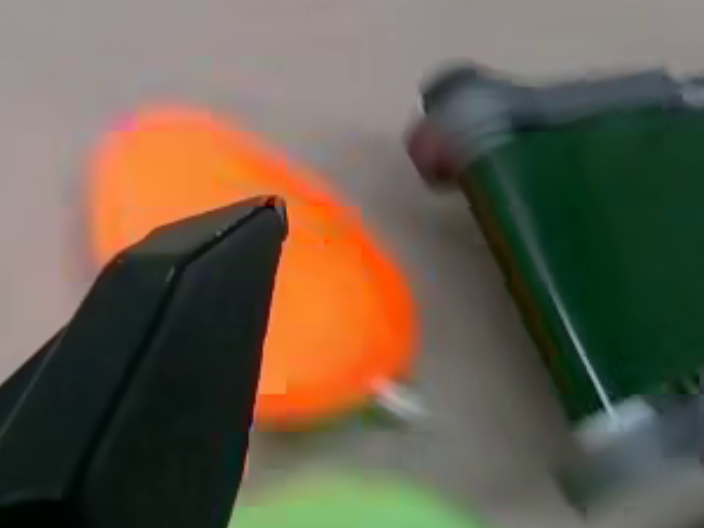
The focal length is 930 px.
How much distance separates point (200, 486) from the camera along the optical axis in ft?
0.27

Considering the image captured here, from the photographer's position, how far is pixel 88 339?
0.07 m

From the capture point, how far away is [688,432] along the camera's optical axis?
0.20m

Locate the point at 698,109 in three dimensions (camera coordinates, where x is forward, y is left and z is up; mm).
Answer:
(259, -102, 46)

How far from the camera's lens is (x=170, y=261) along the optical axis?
0.08m

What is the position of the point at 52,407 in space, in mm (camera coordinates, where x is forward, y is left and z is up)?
(69, 20, -10)

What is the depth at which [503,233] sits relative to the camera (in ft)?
0.72

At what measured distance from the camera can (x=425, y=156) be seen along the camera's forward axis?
23.2 cm

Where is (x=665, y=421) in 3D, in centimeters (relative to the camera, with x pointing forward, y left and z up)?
(20.1, -6.9, -3.5)

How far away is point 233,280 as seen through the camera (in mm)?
92

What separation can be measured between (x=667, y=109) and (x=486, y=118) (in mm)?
62

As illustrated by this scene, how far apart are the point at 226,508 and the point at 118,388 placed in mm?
24

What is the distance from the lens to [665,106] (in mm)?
253

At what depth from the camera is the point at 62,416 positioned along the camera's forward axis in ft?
0.22
